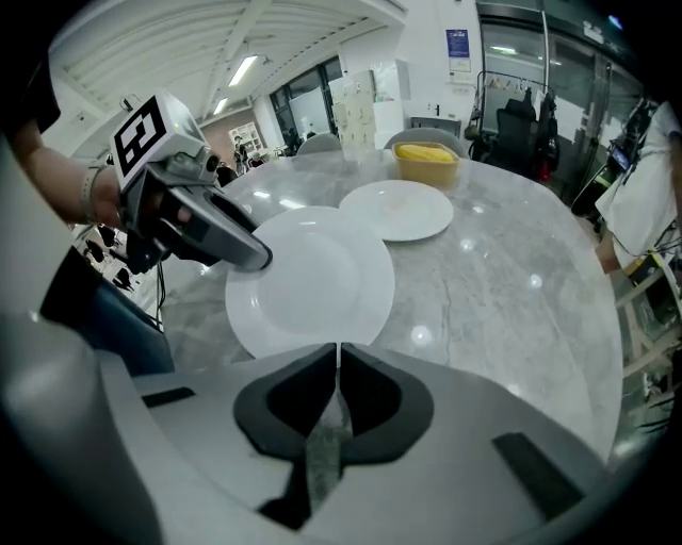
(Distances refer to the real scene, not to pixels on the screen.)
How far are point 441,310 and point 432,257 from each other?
2.32 inches

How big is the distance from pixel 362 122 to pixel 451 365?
11.132ft

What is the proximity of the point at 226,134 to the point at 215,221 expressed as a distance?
6398mm

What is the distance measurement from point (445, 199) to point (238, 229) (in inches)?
9.85

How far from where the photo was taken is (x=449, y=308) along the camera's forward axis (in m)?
0.117

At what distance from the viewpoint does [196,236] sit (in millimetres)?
103

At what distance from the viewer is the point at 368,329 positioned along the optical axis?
4.65 inches

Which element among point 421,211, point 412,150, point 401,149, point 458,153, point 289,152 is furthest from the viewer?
point 289,152

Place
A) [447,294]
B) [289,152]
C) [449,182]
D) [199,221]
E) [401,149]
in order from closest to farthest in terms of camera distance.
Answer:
[199,221] < [447,294] < [449,182] < [401,149] < [289,152]

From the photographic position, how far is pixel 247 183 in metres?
0.518

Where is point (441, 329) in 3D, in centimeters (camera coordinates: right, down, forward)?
(7.8, 5.0, 10.8)

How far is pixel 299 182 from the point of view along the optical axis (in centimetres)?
36.8

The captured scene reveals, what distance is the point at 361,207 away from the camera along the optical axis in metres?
0.220

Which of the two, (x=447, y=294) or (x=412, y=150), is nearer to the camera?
(x=447, y=294)

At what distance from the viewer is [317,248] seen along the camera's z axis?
0.475 ft

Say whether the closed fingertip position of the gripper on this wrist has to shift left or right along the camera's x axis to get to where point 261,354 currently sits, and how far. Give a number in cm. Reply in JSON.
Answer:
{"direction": "left", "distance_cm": 5.7}

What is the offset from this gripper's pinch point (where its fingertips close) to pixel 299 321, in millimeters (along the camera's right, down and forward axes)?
(-27, -6, 21)

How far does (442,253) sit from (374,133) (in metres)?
3.097

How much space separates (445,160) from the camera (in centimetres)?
20.8

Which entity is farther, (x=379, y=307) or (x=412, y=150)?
(x=412, y=150)

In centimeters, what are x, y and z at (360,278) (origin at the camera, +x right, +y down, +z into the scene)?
(1.6, 1.0, 13.3)

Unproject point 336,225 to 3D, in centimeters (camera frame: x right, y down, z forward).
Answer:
(-0.5, -3.8, 14.5)

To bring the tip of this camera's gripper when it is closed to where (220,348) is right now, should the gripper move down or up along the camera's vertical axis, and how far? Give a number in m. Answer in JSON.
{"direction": "down", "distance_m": 0.031}

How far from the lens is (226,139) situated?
3599 millimetres

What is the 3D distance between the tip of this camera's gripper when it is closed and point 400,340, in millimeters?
52

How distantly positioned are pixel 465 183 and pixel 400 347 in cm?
31.7

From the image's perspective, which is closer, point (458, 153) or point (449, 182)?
point (449, 182)
